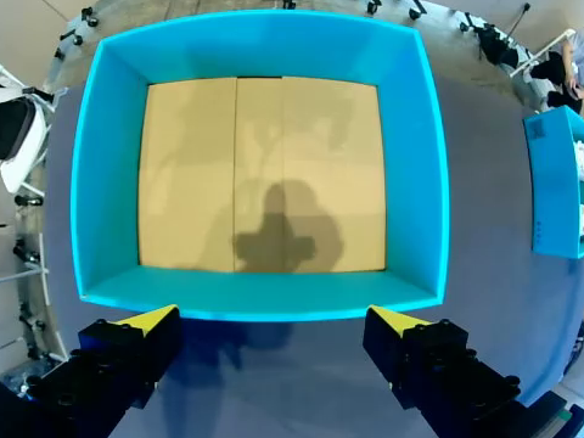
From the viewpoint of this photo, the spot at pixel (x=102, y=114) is 220 mm away.
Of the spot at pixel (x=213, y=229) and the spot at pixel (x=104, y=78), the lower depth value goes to the spot at pixel (x=104, y=78).
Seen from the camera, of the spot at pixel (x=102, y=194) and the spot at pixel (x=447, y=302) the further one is the spot at pixel (x=447, y=302).
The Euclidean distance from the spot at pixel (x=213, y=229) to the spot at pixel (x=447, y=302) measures 397 mm.
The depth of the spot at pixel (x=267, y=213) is 338 mm.
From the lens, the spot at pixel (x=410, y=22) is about 1140 mm away.
